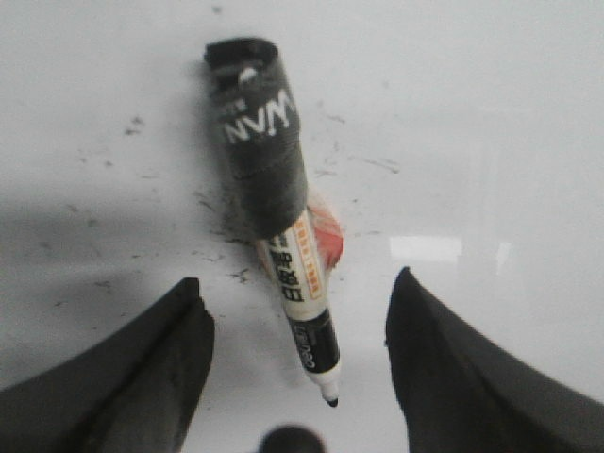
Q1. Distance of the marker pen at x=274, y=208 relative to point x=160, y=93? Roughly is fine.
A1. approximately 5 cm

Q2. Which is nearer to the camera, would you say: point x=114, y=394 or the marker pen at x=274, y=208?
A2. point x=114, y=394

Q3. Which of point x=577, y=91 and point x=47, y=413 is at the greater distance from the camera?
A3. point x=577, y=91

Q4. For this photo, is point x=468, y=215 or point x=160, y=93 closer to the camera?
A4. point x=160, y=93

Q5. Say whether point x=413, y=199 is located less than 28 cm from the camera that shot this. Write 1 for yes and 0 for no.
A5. 1

